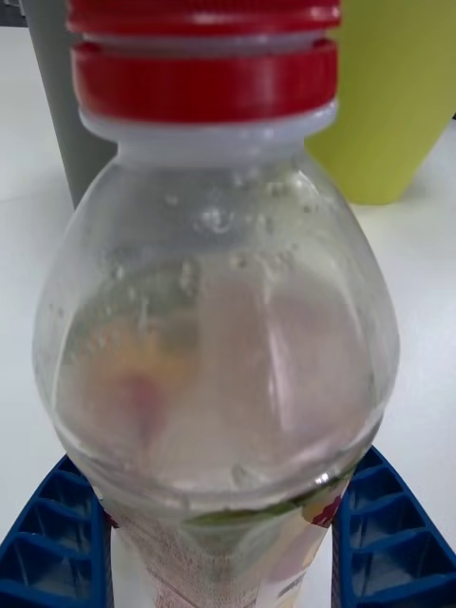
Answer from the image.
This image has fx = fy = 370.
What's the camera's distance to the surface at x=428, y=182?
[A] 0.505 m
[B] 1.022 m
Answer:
[A]
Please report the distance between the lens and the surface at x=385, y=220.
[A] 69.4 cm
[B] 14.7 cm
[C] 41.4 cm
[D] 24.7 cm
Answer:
[C]
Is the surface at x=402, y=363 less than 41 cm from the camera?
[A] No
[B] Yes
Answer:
[B]
